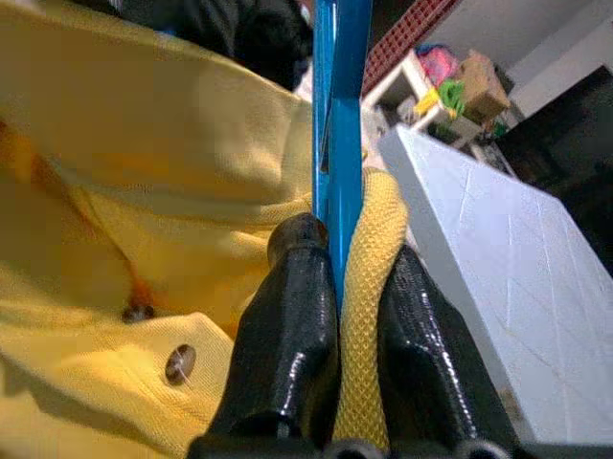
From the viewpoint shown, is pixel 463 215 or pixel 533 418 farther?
pixel 463 215

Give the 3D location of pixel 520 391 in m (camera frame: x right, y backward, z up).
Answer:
(0.227, -0.407, -0.176)

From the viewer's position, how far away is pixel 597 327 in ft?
2.190

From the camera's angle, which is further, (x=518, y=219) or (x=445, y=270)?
(x=518, y=219)

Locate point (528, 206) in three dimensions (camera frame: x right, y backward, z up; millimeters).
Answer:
(459, -795, 41)

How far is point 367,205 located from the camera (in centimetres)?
7.3

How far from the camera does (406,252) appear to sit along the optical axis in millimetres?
71

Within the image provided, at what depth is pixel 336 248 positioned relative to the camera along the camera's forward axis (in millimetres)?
70

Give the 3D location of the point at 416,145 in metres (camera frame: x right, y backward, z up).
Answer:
(0.162, -0.567, 0.117)

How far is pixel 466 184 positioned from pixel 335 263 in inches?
24.25

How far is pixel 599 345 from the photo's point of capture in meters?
0.623

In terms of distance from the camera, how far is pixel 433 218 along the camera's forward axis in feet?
1.622

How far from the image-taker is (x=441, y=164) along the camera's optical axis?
59.2 cm

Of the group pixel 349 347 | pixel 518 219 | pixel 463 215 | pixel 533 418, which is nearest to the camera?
pixel 349 347

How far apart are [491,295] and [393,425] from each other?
1.551ft

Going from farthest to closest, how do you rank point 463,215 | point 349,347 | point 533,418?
1. point 463,215
2. point 533,418
3. point 349,347

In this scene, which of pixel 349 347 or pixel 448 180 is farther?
pixel 448 180

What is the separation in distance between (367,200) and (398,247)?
11mm

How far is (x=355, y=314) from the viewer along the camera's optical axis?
6.2 cm

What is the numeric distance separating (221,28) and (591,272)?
35.24 inches

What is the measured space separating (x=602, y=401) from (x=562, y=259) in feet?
0.977

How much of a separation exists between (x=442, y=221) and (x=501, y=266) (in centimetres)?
12.5

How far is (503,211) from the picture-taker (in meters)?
0.670
